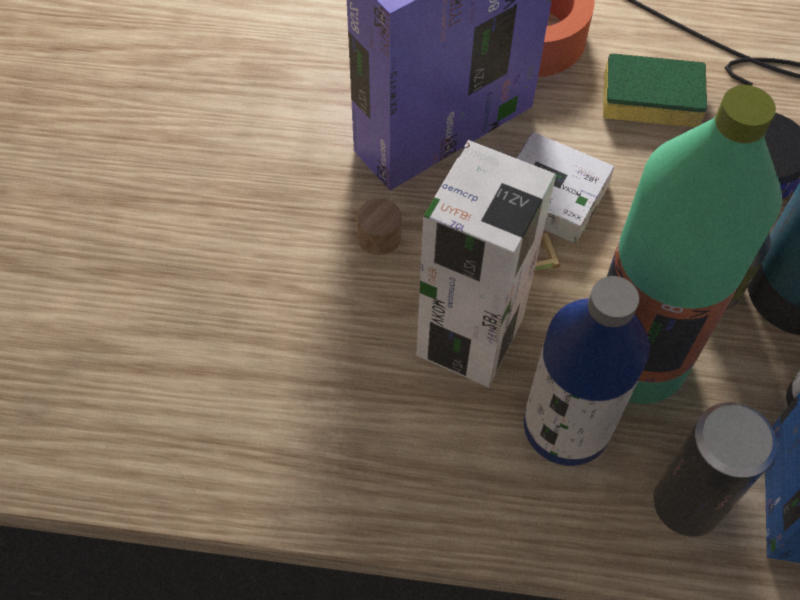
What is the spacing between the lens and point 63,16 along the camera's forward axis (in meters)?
1.043

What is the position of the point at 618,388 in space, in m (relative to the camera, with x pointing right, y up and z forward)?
(0.146, -0.059, 0.687)

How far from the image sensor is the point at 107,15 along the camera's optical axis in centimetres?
104.4

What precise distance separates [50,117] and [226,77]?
0.171m

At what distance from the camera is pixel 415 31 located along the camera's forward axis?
0.783m

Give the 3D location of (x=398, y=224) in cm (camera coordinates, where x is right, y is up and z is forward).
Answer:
(-0.1, 6.4, 87.8)

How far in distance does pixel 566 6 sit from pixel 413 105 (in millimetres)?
261

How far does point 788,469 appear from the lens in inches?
29.39

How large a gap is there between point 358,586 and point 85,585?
412mm

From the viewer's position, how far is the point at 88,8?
1.049 metres

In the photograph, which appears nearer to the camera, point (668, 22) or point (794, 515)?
point (794, 515)

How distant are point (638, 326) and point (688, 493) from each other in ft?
0.424

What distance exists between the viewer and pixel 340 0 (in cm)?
105.8

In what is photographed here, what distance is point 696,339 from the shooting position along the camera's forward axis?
0.743 metres

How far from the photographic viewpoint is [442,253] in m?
0.704

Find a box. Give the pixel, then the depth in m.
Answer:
(571, 184), 0.907 m

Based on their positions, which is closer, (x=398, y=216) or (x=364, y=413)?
(x=364, y=413)

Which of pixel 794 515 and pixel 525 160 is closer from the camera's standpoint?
pixel 794 515

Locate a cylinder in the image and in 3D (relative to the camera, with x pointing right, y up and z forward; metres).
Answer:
(378, 226), at (-0.018, 0.063, 0.876)
